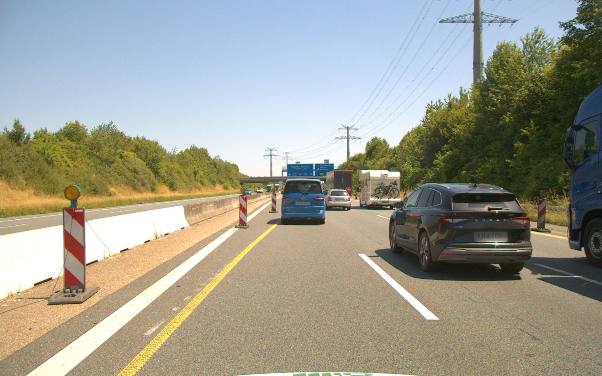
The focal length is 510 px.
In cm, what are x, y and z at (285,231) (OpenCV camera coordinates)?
(-71, 154, 1770)

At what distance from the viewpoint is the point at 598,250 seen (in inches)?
410

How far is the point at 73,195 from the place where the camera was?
5701cm

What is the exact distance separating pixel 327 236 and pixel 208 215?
10.5m

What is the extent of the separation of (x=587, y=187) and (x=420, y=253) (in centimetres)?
402

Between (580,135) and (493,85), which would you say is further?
(493,85)

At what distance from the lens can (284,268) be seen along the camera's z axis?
9.55 metres

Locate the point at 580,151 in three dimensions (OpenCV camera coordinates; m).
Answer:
(5.78, -0.67, 10.66)

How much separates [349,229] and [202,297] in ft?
40.0

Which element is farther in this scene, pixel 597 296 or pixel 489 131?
pixel 489 131

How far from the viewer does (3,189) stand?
4684 cm

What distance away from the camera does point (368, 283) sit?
8.18 metres

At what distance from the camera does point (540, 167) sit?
3092 cm

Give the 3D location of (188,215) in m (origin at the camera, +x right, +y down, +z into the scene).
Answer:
(-4.74, 1.16, 20.48)

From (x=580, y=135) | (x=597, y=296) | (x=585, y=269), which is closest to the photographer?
(x=597, y=296)

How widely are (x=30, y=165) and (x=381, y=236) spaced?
49458mm

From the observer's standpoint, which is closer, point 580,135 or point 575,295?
point 575,295

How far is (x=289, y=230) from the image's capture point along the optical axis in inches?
715

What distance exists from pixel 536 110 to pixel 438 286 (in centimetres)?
3484

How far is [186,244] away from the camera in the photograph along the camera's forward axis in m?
13.2

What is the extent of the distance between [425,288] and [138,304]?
4292 millimetres

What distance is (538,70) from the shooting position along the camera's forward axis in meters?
45.0

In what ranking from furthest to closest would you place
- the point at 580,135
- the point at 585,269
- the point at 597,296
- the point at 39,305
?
1. the point at 580,135
2. the point at 585,269
3. the point at 597,296
4. the point at 39,305
